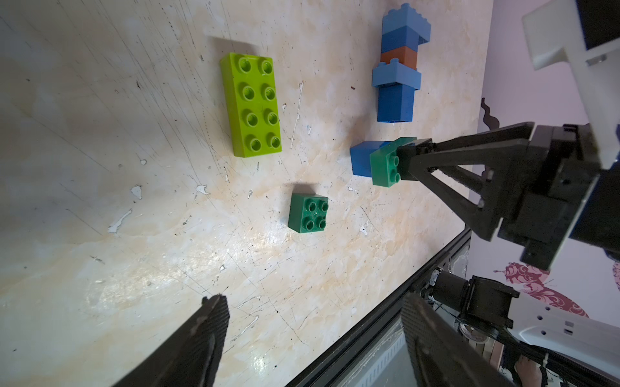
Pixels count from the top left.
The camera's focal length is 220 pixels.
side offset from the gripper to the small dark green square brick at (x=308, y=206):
Left: 3 mm
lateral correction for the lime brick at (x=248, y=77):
Left: 43 mm
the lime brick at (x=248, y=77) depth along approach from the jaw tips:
98 mm
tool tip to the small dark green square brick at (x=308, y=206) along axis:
102 mm
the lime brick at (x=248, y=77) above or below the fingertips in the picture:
Above
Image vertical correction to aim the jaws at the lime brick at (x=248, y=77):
Up
